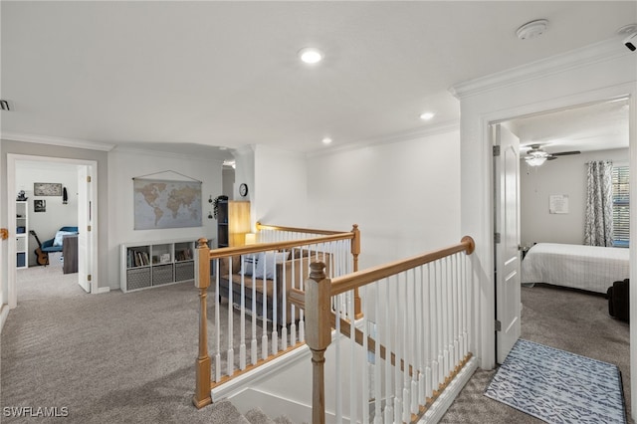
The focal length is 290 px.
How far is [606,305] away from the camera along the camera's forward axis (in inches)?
155

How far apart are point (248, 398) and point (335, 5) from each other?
2.65 metres

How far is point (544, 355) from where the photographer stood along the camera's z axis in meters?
2.57

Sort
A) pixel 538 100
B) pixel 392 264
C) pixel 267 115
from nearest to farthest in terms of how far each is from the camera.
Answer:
pixel 392 264 → pixel 538 100 → pixel 267 115

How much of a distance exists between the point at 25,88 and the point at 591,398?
194 inches

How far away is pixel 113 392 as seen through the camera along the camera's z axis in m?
2.11

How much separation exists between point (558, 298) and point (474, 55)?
408 centimetres

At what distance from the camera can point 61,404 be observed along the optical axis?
2.00 metres

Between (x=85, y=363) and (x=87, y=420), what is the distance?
2.73 ft

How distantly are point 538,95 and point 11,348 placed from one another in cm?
505

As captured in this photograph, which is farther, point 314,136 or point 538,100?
point 314,136

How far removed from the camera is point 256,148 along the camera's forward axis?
4.75 metres

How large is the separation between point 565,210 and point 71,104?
8.07m

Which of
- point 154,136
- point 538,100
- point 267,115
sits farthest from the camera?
point 154,136

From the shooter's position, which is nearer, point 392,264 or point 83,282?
point 392,264

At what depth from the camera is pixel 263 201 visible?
4.89m

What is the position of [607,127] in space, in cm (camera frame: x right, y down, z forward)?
(385, -112, 384)

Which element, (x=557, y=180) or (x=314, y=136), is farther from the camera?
(x=557, y=180)

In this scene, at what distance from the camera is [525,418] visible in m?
1.80

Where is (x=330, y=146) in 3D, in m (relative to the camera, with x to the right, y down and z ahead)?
(0.21, -1.11, 4.93)

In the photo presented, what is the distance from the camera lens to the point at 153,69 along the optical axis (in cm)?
214

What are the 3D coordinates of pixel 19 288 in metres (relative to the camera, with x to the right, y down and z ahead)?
(-4.94, 1.26, 4.77)

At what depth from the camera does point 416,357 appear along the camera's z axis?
1.71 metres
